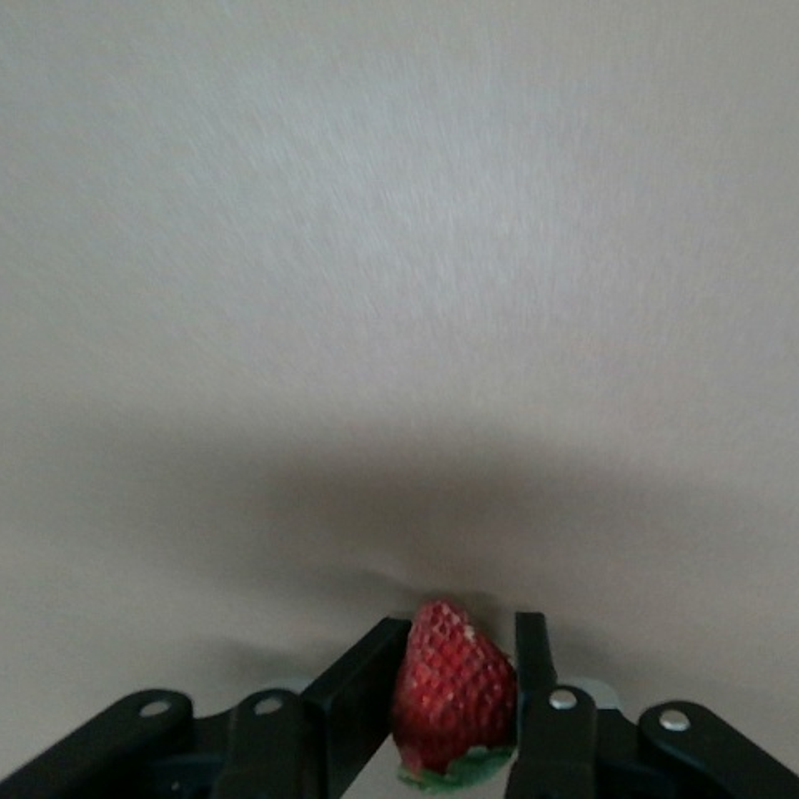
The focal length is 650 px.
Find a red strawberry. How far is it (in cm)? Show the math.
Pixel: (455, 686)
Edge pixels: (453, 605), (453, 761)
Apparent size = 761 − 605 = 156 px
Real size ≈ 3.2 cm
Depth = focal length × real size / apparent size = 650 × 3.2 / 156 = 13.3 cm
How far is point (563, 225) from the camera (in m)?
0.152
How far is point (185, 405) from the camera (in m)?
0.147
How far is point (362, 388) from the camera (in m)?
0.151
